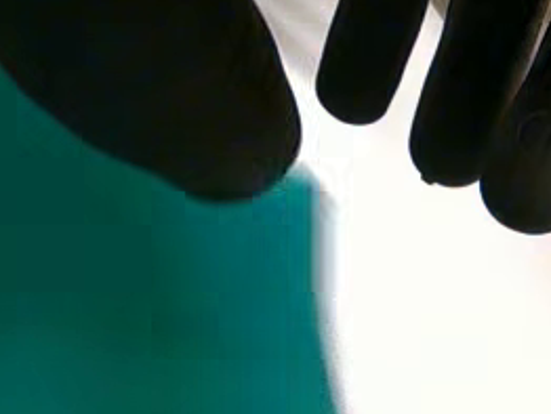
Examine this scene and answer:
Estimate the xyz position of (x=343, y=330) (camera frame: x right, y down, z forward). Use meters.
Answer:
(0.026, 0.046, 0.307)

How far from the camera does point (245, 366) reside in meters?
0.259

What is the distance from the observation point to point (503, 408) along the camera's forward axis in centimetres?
38.7

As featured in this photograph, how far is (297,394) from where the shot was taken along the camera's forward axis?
273 millimetres

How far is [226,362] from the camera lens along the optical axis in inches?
9.97

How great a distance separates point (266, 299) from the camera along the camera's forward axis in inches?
10.97

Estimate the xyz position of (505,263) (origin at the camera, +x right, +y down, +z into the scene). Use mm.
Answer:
(129, 32, 454)

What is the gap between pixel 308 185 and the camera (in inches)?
12.67

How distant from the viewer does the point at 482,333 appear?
398mm

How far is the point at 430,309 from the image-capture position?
364mm

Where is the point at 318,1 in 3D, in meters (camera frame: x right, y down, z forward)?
(0.021, -0.094, 0.388)

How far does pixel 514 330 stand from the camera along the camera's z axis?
43.1cm

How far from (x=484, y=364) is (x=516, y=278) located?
0.280 feet
